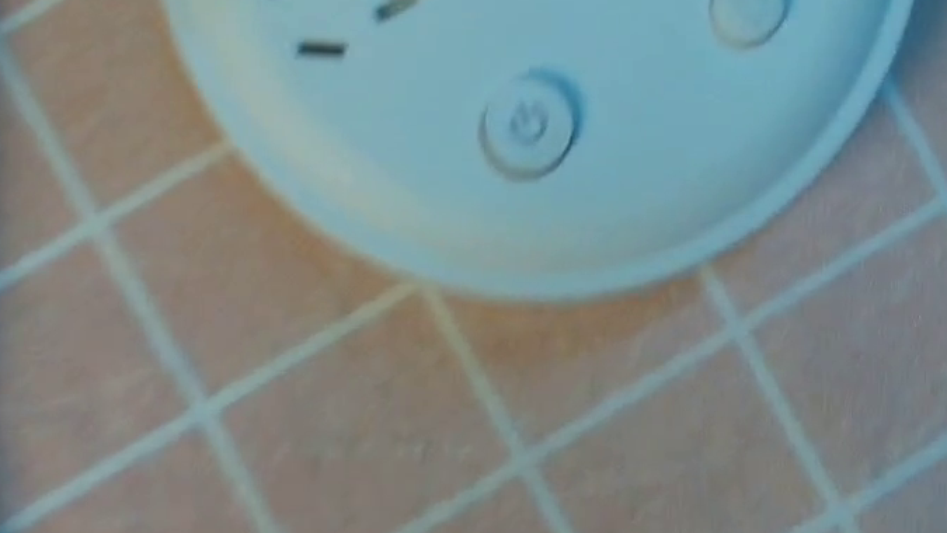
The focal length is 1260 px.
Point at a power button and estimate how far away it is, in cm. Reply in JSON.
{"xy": [526, 126], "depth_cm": 21.0}
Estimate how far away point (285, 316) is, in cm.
24.0
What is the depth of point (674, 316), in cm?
24.4
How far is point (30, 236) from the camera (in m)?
0.238
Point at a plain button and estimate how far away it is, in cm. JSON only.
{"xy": [749, 2], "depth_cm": 21.3}
